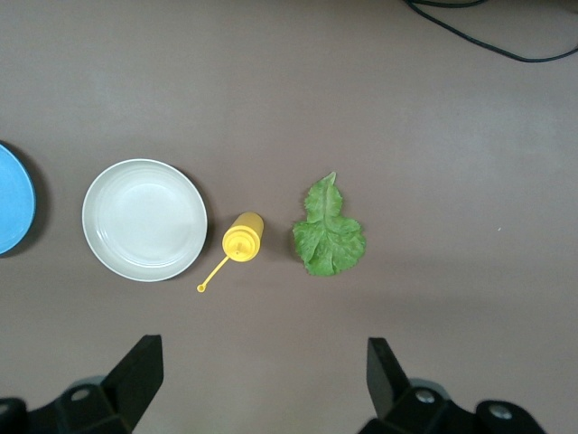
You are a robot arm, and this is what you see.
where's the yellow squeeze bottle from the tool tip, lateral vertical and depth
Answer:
left by 0.048 metres; up by 0.001 metres; forward by 0.273 metres
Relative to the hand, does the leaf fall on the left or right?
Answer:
right
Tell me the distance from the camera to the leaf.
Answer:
0.575 metres
